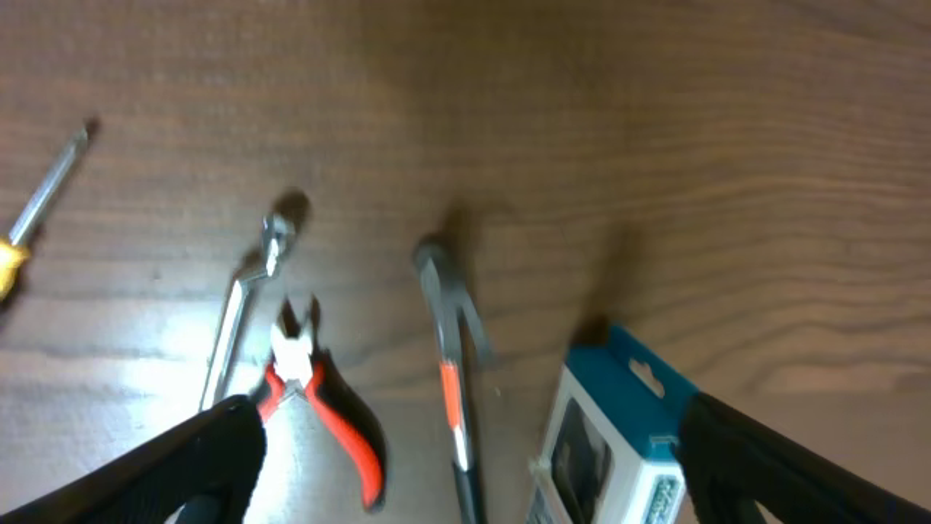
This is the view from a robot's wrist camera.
The TCP must translate sideways to align with the small box near x=605, y=470, by 57 millimeters right.
Along the tool axis, the pliers near x=301, y=371 sits beyond the tool tip by 92 millimeters.
To be aimed dead at the small box near x=605, y=470, I should move in my camera view down.
In the photo, the pliers near x=301, y=371 is found to the left of the gripper.
Along the tool axis, the small box near x=605, y=470 sits beyond the tool tip by 62 millimeters.
